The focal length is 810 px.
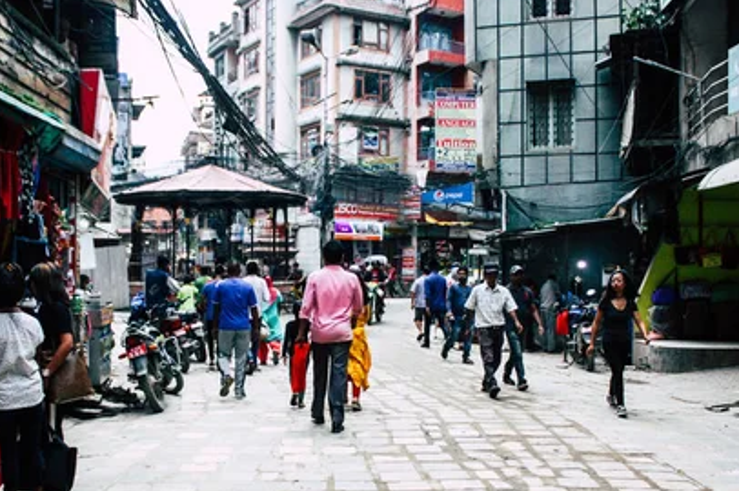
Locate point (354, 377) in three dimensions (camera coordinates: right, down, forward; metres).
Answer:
(-0.19, 1.63, 9.94)

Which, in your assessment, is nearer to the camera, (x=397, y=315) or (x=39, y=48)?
(x=39, y=48)

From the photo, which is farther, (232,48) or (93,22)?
(232,48)

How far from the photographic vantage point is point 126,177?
128 feet

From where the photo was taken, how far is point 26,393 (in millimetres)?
5268

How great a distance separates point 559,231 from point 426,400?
9.81m

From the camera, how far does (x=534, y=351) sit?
18797mm

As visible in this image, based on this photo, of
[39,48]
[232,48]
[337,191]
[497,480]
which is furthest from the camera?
[232,48]

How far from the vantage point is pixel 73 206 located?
44.2ft

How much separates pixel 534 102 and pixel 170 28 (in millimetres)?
16886

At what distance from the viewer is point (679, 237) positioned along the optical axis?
50.1ft

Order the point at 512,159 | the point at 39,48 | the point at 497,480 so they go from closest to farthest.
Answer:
the point at 497,480
the point at 39,48
the point at 512,159

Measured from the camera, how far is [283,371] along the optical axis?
47.5ft

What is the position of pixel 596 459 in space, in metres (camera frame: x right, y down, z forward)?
(2.03, 1.92, 7.32)

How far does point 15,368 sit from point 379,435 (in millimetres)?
4100

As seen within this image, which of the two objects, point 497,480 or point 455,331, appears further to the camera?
point 455,331

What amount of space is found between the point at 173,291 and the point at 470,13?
13975mm

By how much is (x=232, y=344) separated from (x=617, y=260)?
1289 cm

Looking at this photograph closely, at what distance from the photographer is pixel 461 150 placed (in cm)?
2439

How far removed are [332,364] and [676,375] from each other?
7.85 m

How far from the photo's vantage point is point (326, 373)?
8.98 meters

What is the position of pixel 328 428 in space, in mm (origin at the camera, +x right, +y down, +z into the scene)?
(-448, 1995, 8770)

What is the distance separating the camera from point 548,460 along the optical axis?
23.6 ft
